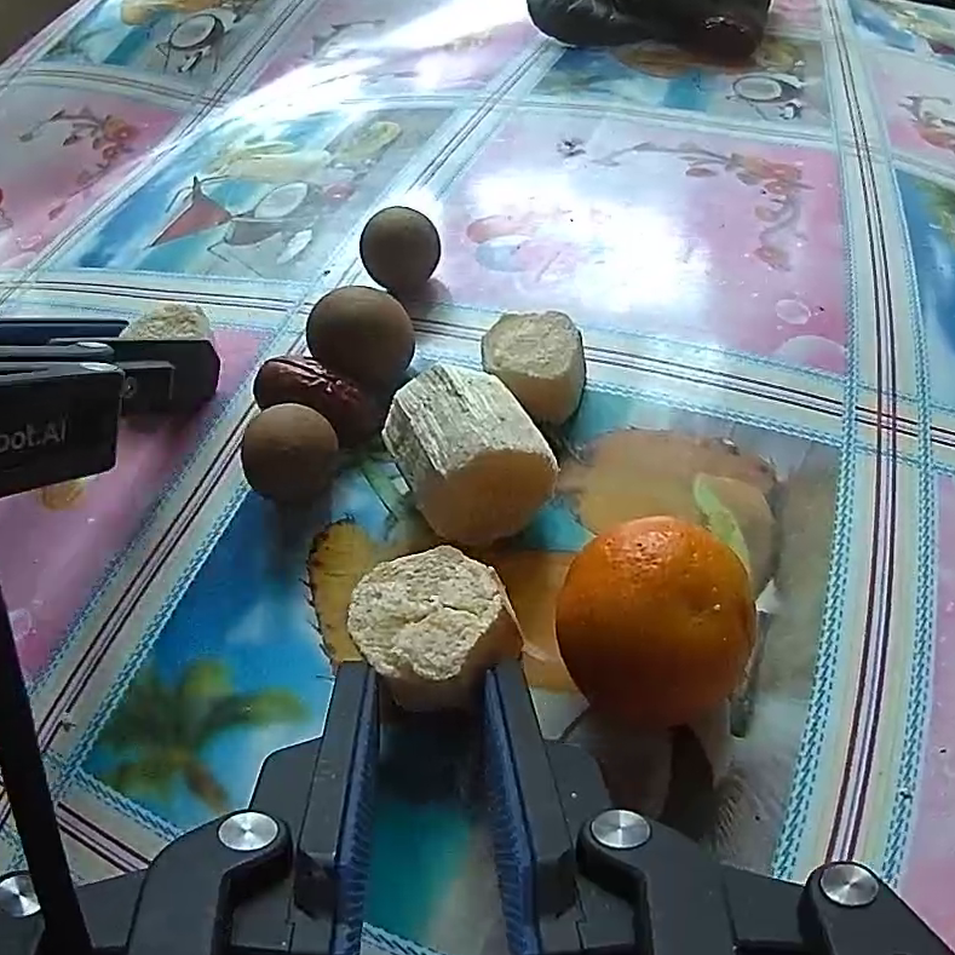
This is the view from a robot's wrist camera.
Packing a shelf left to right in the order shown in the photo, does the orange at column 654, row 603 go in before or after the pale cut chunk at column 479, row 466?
after
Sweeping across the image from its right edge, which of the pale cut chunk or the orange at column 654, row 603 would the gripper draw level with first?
the orange
